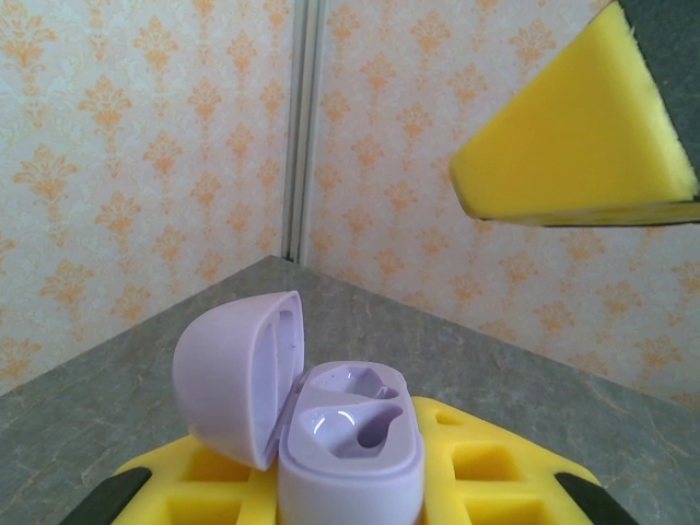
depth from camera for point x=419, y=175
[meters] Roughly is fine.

about 0.69 m

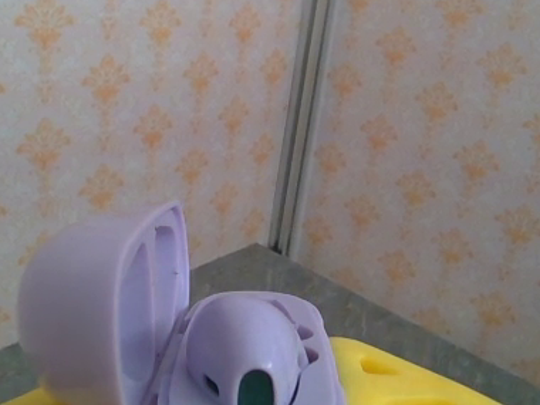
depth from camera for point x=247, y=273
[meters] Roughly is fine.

about 0.82 m

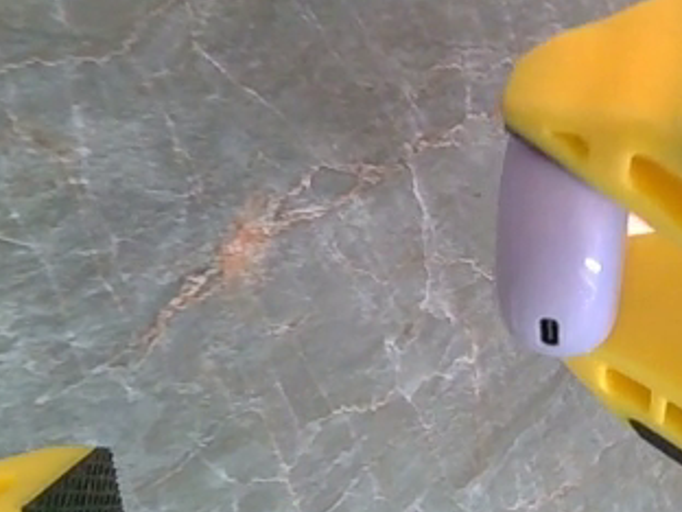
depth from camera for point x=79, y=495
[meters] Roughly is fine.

about 0.09 m

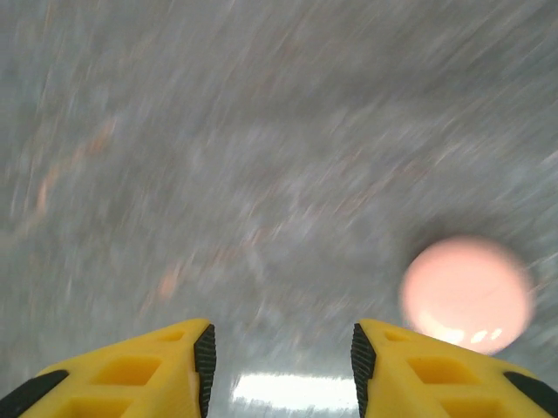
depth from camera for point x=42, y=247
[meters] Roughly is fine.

about 0.24 m

